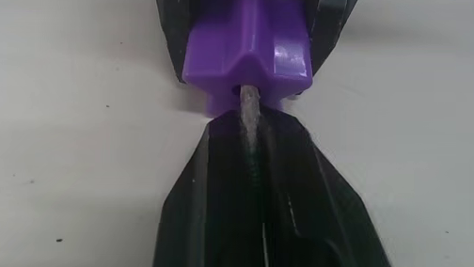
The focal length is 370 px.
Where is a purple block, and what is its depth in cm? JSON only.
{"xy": [247, 39], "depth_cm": 8.5}
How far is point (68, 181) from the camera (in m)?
0.094
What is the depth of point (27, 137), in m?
0.099
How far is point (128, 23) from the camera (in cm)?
12.2
